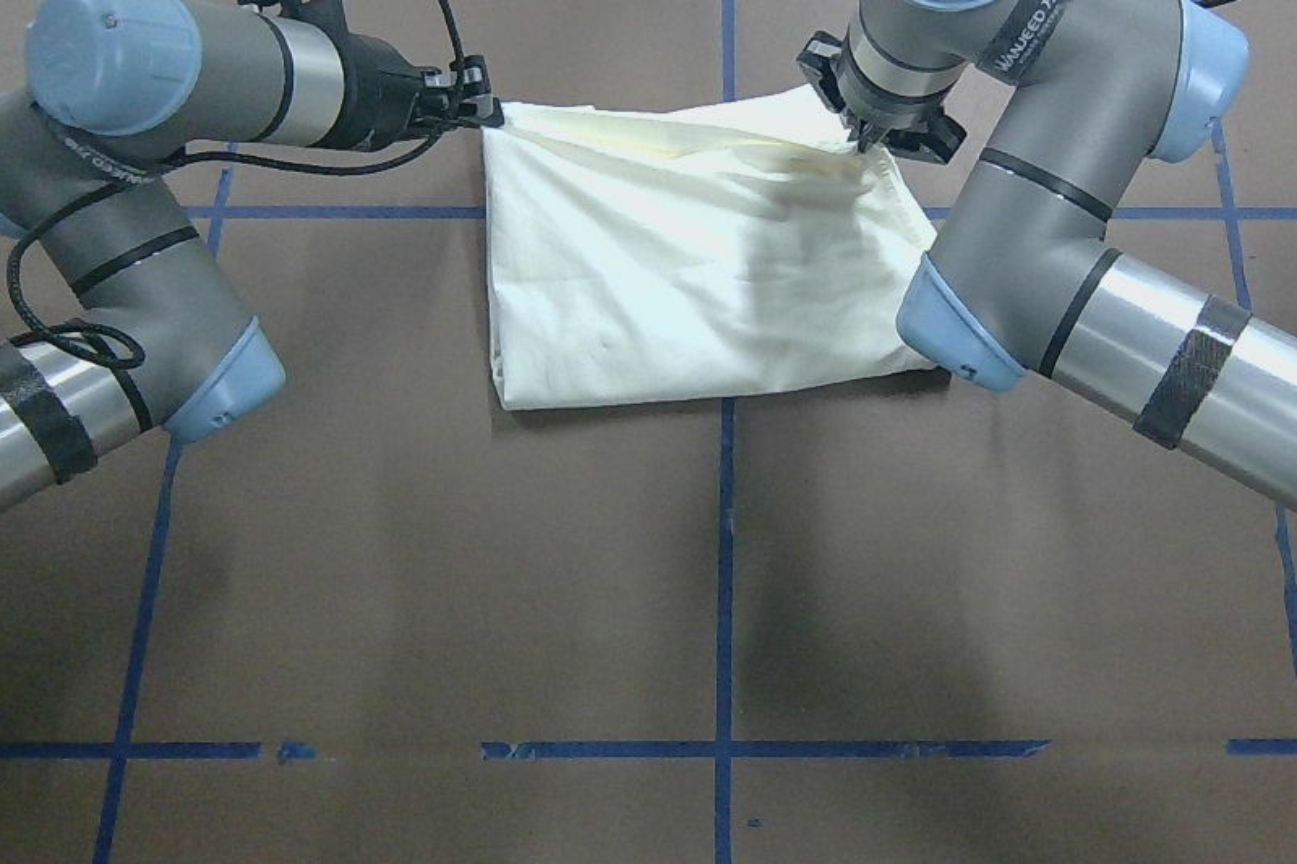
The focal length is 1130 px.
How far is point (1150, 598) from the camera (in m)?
0.795
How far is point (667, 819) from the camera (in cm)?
74.0
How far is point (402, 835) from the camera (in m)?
0.736
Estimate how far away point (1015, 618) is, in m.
0.791
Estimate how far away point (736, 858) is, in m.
0.732
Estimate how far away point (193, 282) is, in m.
0.654
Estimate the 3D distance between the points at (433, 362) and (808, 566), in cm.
31.9
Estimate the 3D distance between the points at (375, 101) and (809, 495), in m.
0.397
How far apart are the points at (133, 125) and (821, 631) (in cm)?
52.1
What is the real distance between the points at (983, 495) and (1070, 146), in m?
0.332
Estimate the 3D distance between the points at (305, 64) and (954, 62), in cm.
37.0
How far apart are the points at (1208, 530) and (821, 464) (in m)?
0.282
